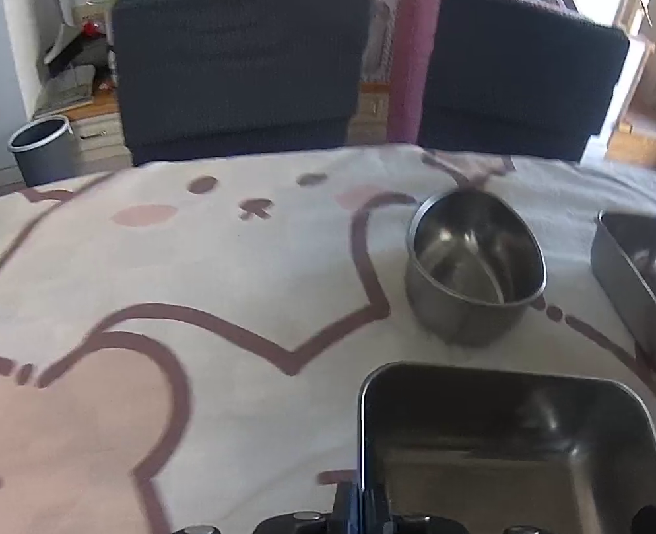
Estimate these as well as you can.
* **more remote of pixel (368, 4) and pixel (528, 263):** pixel (368, 4)
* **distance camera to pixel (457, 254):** 33.0 centimeters
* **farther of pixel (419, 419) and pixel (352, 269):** pixel (352, 269)
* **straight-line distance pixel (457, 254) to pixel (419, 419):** 15.9 centimeters
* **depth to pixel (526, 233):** 29.9 centimeters
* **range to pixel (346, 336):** 27.9 centimeters
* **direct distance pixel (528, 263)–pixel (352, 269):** 11.2 centimeters
